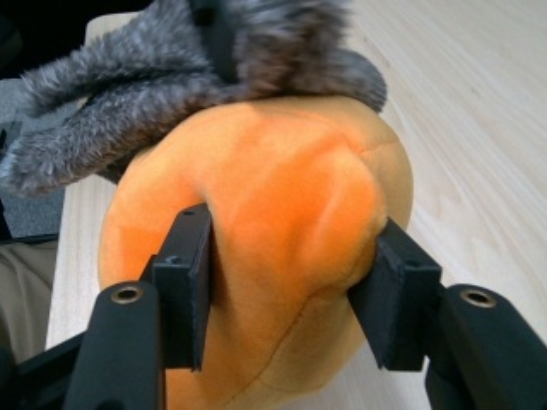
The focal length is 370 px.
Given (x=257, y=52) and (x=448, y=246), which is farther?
(x=448, y=246)

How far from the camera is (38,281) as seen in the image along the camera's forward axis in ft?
0.92

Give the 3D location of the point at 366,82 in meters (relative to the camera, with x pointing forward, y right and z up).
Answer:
(0.119, 0.029, 0.038)

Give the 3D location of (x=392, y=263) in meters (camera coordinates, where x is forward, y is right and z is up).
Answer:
(0.077, 0.024, -0.012)

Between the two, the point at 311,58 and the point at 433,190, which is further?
the point at 433,190

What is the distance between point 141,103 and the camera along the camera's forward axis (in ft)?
0.38

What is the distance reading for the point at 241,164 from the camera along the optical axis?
3.32 inches

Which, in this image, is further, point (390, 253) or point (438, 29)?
point (438, 29)

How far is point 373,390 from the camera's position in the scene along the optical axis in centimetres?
17.7

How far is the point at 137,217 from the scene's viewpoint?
94 millimetres

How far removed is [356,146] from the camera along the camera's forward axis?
89 millimetres

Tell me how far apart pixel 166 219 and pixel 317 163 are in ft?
0.13

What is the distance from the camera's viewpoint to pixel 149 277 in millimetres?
75

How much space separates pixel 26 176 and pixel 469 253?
9.16 inches

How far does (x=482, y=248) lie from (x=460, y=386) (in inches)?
7.54

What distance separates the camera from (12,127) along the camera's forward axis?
123.6cm

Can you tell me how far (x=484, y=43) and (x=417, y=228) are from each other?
0.28m

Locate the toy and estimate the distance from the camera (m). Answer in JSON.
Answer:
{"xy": [274, 205], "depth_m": 0.082}
